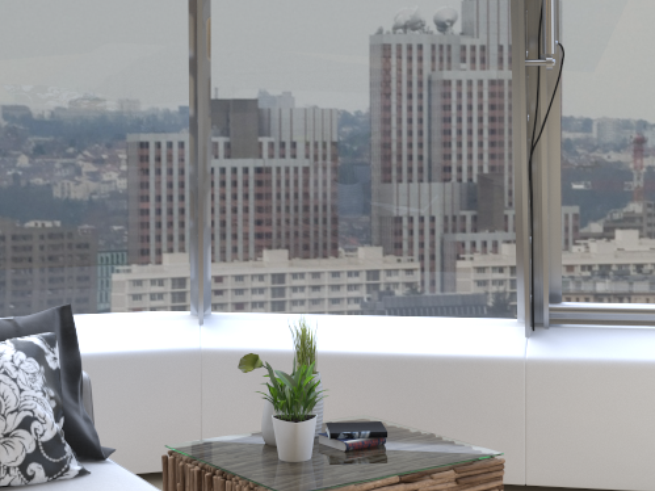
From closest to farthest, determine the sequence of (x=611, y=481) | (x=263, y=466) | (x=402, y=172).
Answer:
(x=263, y=466), (x=611, y=481), (x=402, y=172)

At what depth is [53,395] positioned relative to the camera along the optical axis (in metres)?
4.05

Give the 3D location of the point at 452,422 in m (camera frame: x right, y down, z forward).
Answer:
(0.57, 0.81, 5.36)

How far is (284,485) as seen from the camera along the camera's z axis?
3925mm

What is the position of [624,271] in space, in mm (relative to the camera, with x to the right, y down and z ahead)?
(1425, 122, 5578)

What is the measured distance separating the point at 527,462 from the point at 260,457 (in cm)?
152

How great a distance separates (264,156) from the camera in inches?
228

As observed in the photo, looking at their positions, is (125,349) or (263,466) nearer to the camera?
(263,466)

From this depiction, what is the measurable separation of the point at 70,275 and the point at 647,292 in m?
2.84

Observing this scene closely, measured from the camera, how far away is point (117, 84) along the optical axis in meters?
5.60

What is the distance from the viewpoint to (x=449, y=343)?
17.9 feet

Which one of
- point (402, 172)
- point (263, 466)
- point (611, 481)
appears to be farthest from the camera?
point (402, 172)

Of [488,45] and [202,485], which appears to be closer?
[202,485]

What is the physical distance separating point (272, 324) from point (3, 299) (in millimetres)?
1335

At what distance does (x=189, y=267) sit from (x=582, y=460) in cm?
220

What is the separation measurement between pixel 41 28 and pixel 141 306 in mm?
1519

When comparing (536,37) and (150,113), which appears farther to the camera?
(150,113)

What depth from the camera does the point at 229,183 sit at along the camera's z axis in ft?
19.3

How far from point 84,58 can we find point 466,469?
269 centimetres

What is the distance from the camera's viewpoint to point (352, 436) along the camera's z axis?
4437 millimetres

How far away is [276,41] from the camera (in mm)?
5569

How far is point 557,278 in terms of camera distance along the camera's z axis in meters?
5.62

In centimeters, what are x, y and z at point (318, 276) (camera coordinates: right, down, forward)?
(-5, 16, 594)
